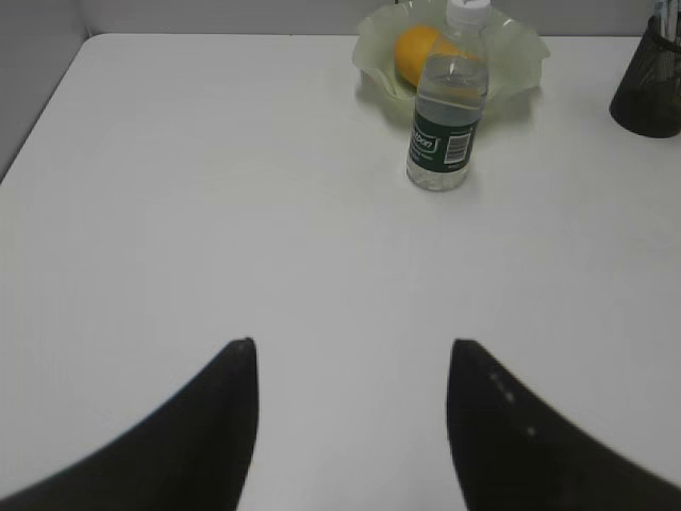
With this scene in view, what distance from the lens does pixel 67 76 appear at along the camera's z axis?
0.616 meters

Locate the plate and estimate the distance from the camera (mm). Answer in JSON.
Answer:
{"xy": [372, 60], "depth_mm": 588}

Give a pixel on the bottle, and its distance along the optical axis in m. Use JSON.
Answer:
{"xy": [448, 108], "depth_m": 0.432}

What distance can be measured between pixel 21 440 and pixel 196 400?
1.063ft

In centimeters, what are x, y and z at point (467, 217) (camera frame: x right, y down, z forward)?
(11.5, -1.8, 47.6)

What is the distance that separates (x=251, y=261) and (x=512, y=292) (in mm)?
214

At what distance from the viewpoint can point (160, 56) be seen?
64.8 cm

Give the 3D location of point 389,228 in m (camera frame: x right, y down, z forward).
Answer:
(0.044, -0.008, 0.465)

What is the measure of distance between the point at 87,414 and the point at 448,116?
348 mm

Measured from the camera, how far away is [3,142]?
504 mm

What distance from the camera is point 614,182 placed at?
1.679 ft

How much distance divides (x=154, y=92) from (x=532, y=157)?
41.9 centimetres

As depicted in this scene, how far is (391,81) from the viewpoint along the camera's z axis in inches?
23.92

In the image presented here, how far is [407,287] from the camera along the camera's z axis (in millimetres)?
423

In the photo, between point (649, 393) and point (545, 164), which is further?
point (545, 164)

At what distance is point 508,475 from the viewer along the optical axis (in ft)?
0.269

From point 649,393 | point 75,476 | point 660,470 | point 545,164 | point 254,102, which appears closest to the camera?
point 75,476

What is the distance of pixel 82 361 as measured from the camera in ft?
1.232

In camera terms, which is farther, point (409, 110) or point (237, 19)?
point (237, 19)

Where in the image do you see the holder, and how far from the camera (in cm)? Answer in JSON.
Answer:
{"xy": [648, 98], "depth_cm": 54.3}

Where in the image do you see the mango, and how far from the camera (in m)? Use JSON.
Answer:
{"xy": [414, 51], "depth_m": 0.581}
